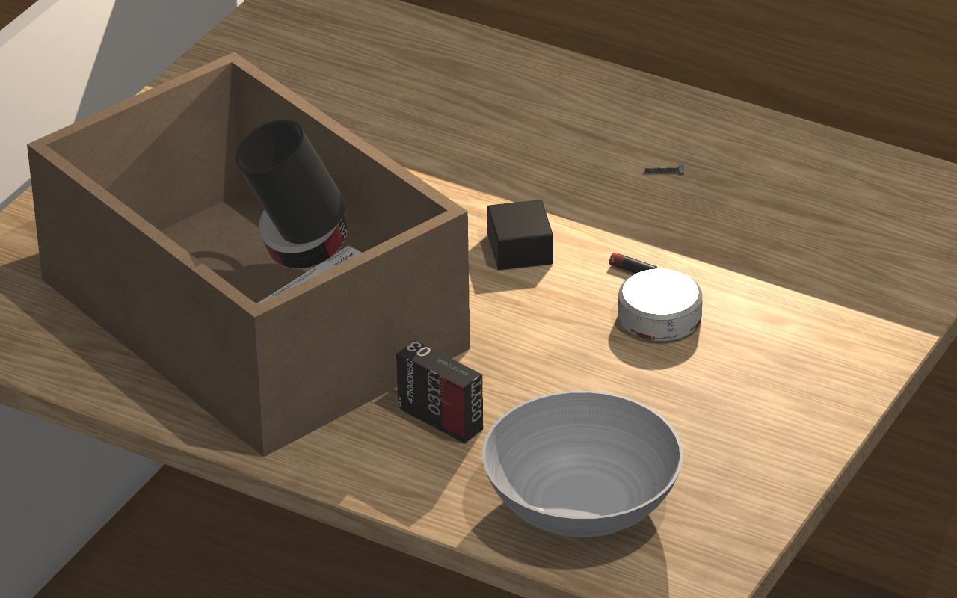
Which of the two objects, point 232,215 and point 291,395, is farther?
point 232,215

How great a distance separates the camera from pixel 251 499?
4135 millimetres

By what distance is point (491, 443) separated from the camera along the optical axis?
10.287 ft

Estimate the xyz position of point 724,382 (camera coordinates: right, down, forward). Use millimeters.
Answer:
(244, 83, 3293)

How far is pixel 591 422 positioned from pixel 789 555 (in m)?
0.233

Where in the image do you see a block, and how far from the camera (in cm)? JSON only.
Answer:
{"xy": [519, 235], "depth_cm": 342.8}

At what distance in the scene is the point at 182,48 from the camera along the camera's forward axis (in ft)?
12.880

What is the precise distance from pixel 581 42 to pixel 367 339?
2.194 feet

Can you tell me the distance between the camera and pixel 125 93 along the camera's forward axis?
384.2cm

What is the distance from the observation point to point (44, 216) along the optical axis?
3.376 m

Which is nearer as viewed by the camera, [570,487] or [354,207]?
[570,487]

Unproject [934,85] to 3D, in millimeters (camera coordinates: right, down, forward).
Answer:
(487, -228, 3550)

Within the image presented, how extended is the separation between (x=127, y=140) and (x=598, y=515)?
0.662m

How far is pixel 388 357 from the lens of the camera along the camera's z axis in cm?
326.3

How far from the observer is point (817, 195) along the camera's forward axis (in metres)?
3.547

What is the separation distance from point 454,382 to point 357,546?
2.992 feet

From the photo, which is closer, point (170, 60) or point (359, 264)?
point (359, 264)

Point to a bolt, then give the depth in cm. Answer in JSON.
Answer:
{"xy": [666, 170], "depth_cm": 357.7}

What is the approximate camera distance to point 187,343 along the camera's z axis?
10.626ft
